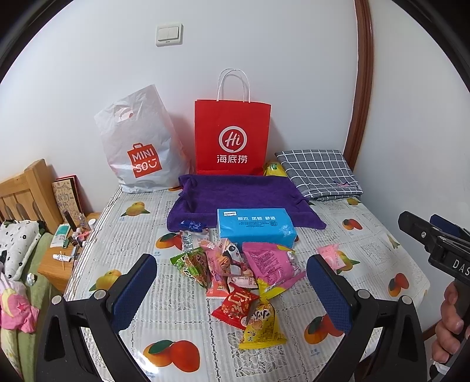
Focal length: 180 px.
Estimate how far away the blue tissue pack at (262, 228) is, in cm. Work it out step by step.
True span ≈ 15.2 cm
Opposite edges: (218, 229), (294, 228)
Span in the image = √((294 - 218)² + (229 - 228)²) = 76 px
Depth = focal length × true span / span in the image = 180 × 15.2 / 76 = 36.0 cm
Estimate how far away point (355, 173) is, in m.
0.711
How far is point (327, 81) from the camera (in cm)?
52.4
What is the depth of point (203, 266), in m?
0.293
